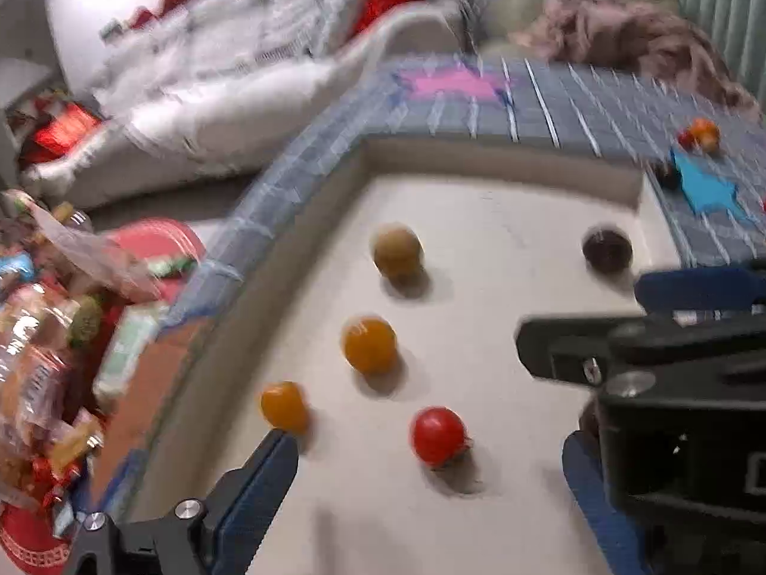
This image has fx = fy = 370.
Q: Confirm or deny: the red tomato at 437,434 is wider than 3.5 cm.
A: No
